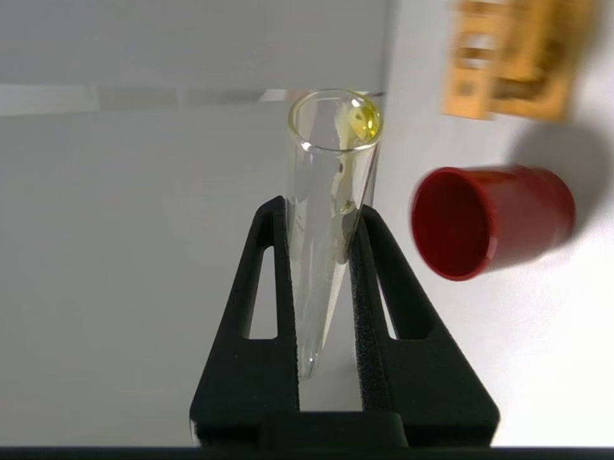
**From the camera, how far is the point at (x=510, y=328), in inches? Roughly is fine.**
15 in, roughly.

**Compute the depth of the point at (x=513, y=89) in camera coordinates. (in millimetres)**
Estimated at 296 mm.

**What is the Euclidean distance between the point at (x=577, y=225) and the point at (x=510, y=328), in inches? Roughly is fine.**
Somewhere around 4 in.

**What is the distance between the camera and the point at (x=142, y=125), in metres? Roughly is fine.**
0.39 m or so.

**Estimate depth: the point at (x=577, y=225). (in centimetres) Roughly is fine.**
31 cm.

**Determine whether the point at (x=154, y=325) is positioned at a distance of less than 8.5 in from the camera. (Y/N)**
N

